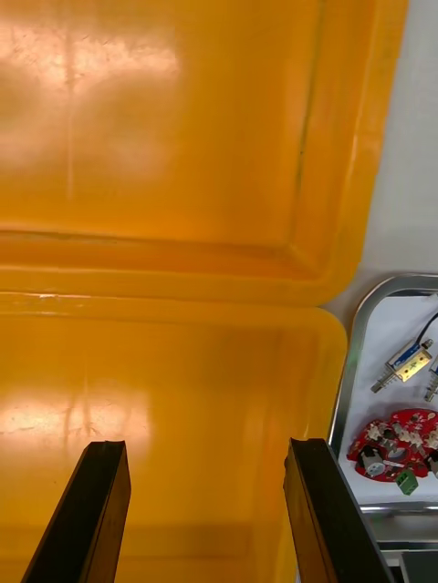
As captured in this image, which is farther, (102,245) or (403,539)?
(403,539)

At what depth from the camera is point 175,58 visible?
0.720 ft

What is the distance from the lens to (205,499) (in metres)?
0.322

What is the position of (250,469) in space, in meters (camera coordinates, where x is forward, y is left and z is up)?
(0.316, -0.036, -0.166)

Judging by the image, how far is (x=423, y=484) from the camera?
1.115 ft

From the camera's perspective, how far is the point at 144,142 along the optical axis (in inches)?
9.14

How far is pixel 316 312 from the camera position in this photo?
0.204 metres

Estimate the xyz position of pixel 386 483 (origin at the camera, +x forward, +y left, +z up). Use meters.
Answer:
(0.335, -0.166, -0.190)

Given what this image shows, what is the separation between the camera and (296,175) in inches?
9.66

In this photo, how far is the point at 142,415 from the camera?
29.2 cm

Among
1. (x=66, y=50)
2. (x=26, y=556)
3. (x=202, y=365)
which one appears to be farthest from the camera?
(x=26, y=556)

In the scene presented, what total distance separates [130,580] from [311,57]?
44.9cm

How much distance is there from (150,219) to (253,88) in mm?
108

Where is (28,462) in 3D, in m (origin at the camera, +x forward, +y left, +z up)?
(0.297, 0.152, -0.151)

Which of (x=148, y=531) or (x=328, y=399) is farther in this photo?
(x=148, y=531)

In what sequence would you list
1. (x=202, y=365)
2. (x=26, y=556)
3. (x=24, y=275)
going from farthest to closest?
(x=26, y=556), (x=202, y=365), (x=24, y=275)

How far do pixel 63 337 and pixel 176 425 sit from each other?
11.7 centimetres

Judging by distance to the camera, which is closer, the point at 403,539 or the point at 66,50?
the point at 66,50

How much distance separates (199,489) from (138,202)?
25.5 centimetres

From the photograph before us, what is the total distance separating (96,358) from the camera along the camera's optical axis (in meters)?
0.273

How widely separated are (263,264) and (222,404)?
0.440 ft

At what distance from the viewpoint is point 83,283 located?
0.191m

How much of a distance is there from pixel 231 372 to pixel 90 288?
14.1cm
